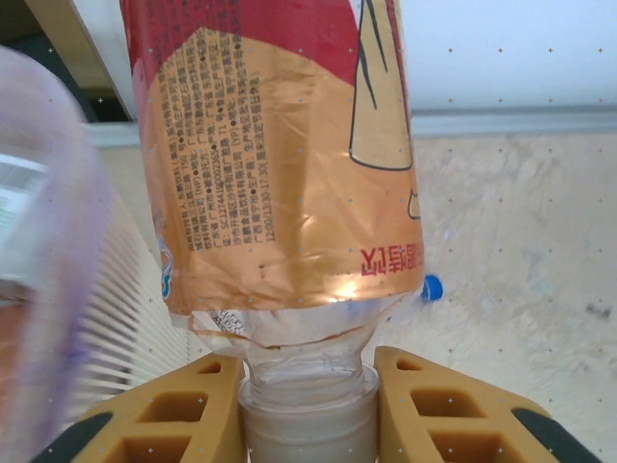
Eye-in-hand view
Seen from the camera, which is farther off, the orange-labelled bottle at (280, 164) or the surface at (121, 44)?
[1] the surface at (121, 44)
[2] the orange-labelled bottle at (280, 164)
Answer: [1] the surface at (121, 44)
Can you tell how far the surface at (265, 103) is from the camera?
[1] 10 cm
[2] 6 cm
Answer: [2] 6 cm
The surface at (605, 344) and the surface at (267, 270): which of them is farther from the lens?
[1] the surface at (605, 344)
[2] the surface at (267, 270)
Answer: [1] the surface at (605, 344)
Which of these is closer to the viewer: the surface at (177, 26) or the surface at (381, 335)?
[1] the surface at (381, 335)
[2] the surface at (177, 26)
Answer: [2] the surface at (177, 26)
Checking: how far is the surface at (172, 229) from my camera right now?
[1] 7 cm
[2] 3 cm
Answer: [1] 7 cm
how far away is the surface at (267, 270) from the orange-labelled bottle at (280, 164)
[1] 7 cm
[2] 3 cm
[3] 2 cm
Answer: [3] 2 cm
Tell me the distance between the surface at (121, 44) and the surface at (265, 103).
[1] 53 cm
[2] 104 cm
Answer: [1] 53 cm
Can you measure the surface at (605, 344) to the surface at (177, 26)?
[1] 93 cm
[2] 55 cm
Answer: [2] 55 cm
